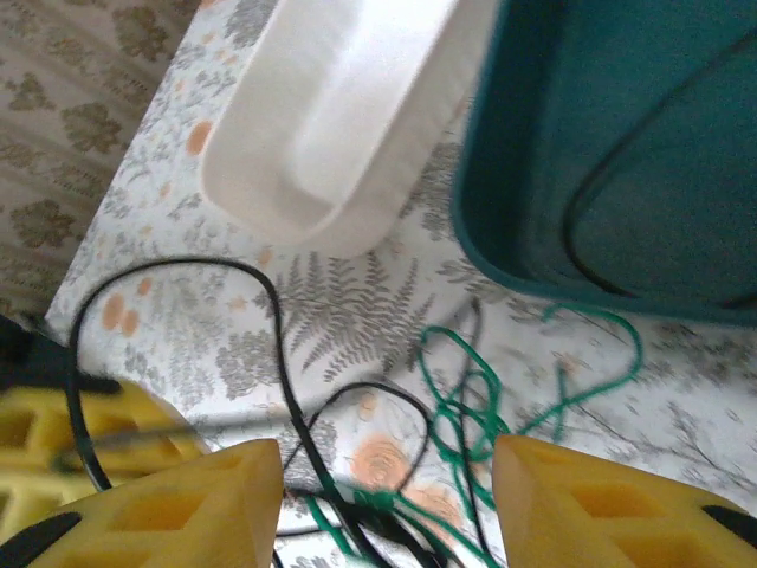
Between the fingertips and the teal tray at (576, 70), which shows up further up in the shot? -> The teal tray at (576, 70) is further up in the shot.
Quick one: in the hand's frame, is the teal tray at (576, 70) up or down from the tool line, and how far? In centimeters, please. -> Shift 7.1 centimeters up.
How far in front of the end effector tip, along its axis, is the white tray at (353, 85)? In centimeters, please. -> Around 33.2 centimeters to go.
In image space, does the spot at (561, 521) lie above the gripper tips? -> No.
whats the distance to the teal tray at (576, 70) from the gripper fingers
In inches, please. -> Distance is 10.3 inches.
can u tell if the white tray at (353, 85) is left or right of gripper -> I'd say left.
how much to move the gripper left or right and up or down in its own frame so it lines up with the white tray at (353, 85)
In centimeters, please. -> Shift 2.2 centimeters left and 5.9 centimeters up.
